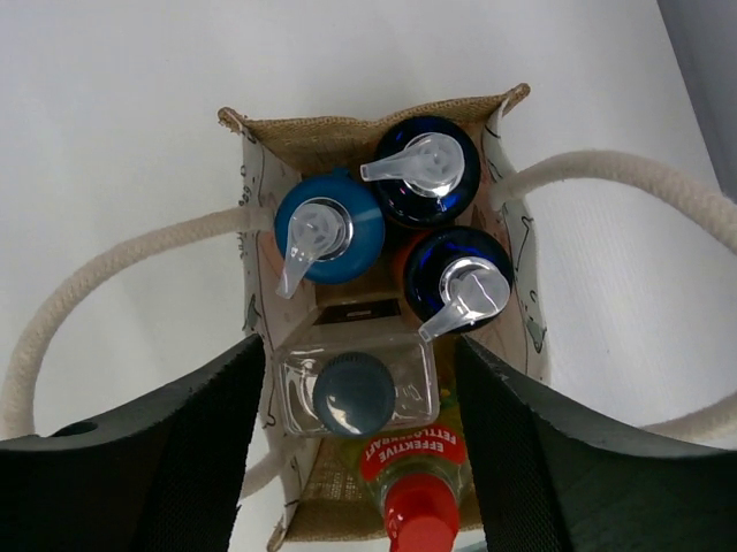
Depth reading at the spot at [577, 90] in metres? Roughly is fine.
Around 0.35 metres
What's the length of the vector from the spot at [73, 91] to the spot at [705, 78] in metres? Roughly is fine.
Around 0.49 metres
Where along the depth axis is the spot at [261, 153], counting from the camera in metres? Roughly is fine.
Around 0.22 metres
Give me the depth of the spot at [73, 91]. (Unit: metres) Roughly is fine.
Around 0.36 metres
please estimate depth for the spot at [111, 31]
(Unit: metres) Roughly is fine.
Around 0.35 metres
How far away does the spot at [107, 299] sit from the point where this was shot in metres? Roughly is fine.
Around 0.37 metres
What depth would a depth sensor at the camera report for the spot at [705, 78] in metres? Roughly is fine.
Around 0.34 metres
